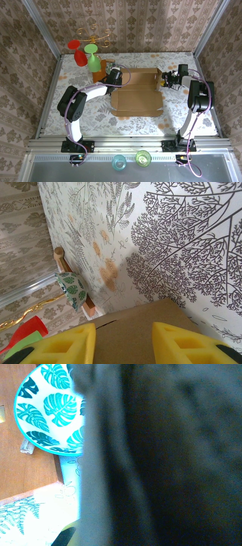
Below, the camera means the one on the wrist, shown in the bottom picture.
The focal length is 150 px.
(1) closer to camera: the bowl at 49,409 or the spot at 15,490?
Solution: The spot at 15,490
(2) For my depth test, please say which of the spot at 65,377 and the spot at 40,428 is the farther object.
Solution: The spot at 65,377
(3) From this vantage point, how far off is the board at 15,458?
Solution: 16.0 cm
